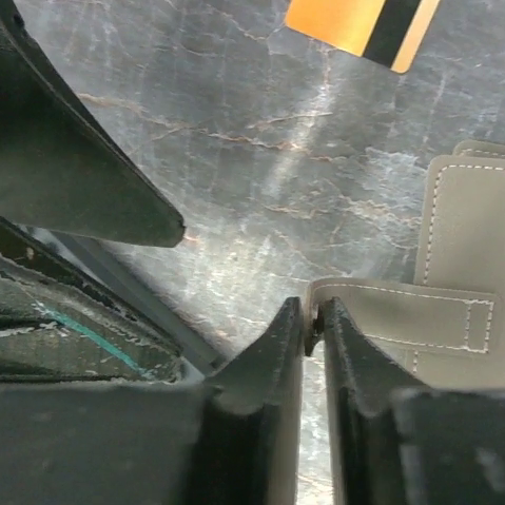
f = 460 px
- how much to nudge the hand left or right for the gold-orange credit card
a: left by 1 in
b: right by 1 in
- b
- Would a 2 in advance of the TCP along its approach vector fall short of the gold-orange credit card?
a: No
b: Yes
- b
